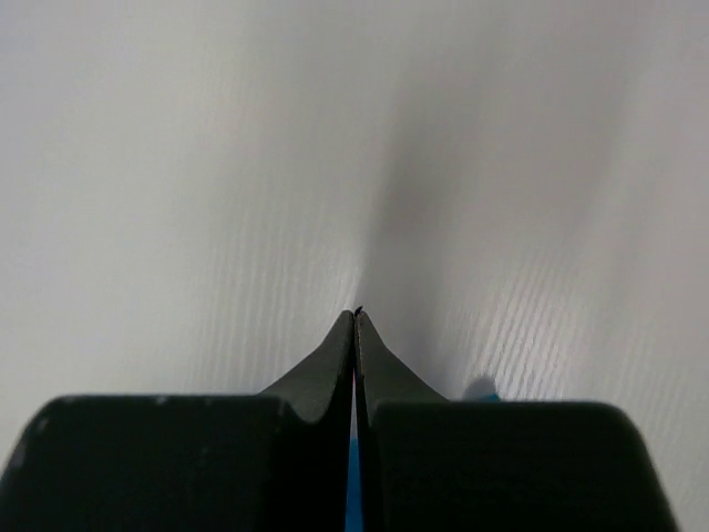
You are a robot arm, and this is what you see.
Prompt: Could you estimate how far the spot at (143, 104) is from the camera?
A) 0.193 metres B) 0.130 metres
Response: A

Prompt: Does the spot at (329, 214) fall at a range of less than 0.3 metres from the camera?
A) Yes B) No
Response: A

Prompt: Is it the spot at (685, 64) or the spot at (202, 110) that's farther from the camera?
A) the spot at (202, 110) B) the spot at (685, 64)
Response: A

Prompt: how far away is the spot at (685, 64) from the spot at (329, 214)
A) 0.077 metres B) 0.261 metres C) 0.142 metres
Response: C

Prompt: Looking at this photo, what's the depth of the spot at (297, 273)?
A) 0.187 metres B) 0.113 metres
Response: A

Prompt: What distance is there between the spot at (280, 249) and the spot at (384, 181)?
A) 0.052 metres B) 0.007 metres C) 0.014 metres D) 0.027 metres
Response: A

